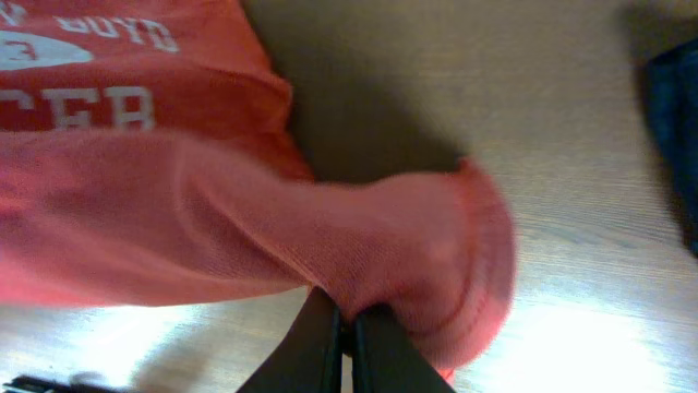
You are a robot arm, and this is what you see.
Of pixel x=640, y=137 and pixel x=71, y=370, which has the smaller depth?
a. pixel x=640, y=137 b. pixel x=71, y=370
a. pixel x=640, y=137
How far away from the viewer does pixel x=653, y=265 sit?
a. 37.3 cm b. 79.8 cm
a. 37.3 cm
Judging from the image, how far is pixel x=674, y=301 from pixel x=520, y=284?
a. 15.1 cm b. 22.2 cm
a. 15.1 cm
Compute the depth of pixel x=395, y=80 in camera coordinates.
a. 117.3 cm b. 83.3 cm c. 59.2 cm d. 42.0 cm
d. 42.0 cm
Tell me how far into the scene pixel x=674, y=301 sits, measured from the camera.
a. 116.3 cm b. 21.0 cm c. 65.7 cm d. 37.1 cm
d. 37.1 cm
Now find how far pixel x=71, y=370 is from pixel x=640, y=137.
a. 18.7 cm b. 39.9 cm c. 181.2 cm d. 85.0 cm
d. 85.0 cm
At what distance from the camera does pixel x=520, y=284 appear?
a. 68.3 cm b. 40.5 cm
b. 40.5 cm
